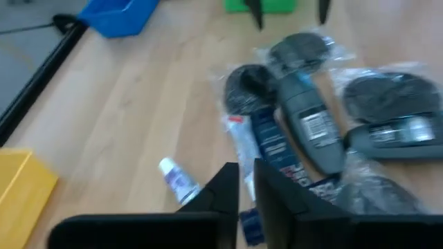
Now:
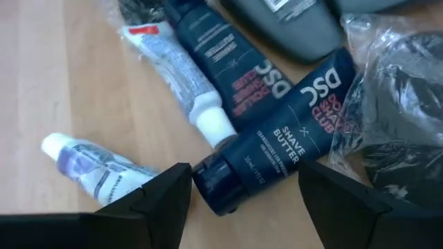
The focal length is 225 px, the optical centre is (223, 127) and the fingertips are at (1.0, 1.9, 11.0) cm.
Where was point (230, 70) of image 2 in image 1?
[277, 162]
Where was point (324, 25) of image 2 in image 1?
[338, 156]
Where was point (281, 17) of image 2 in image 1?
[313, 144]
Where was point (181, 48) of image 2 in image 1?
[254, 139]
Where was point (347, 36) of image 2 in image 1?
[345, 161]
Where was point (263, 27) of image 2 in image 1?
[303, 145]
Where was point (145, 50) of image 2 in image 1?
[233, 133]
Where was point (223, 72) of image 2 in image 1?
[273, 162]
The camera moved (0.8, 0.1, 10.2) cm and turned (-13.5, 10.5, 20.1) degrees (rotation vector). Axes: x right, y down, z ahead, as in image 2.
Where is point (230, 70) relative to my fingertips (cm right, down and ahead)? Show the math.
Same point in image 1: (277, 162)
Lens distortion: small
Corrected for the turn = (277, 162) rotated by (13.5, -10.5, -20.1) degrees = (235, 96)
Disparity in y = 96 − 70 = 26 px
Pixels from centre = 96 − 127 = -31 px
Depth = (focal length × move down − pixels from centre × move ahead) ÷ disparity = (225 × 0.1 − (-31) × 10.2) ÷ 26 = (22.5 − (-316.2)) ÷ 26 = 338.7 ÷ 26 = 13.0 cm
Right of the camera = (x − centre x) × depth ÷ focal length = (230 − 223) × 13.0 ÷ 225 = 0.4 cm
Down from the camera = (y − centre y) × depth ÷ focal length = (70 − 127) × 13.0 ÷ 225 = -3.3 cm
Offset = (right, down, depth) − fingertips = (0.4, -3.3, 13.0) − (1.0, 1.9, 11.0) = (-0.6, -5.2, 2.0) cm
Between the fingers? no
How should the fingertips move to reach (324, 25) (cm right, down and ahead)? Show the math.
Same point in image 1: (338, 156)
Lens distortion: small
Corrected for the turn = (338, 156) rotated by (13.5, -10.5, -20.1) degrees = (286, 71)
Disparity in y = 71 − 25 = 46 px
Pixels from centre = 71 − 127 = -56 px
Depth = (focal length × move down − pixels from centre × move ahead) ÷ disparity = (225 × 0.1 − (-56) × 10.2) ÷ 46 = (22.5 − (-571.2)) ÷ 46 = 593.7 ÷ 46 = 12.9 cm
Right of the camera = (x − centre x) × depth ÷ focal length = (324 − 223) × 12.9 ÷ 225 = 5.8 cm
Down from the camera = (y − centre y) × depth ÷ focal length = (25 − 127) × 12.9 ÷ 225 = -5.8 cm
Offset = (right, down, depth) − fingertips = (5.8, -5.8, 12.9) − (1.0, 1.9, 11.0) = (4.8, -7.7, 1.9) cm
Between the fingers? no
